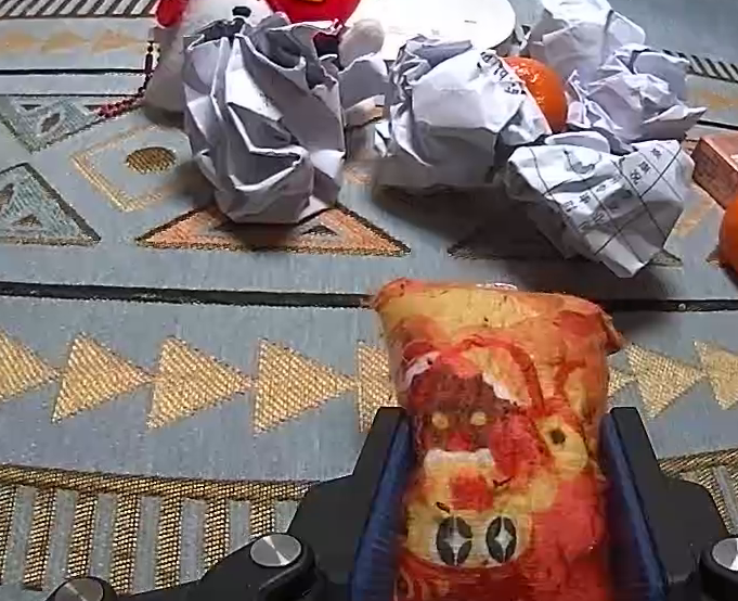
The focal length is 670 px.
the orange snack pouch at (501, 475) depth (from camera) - 10.4 cm
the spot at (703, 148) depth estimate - 25.5 cm
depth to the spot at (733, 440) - 17.1 cm
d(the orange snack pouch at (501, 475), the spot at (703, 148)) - 21.6 cm
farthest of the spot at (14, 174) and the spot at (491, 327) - The spot at (14, 174)
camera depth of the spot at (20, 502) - 13.9 cm
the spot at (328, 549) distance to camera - 8.6 cm
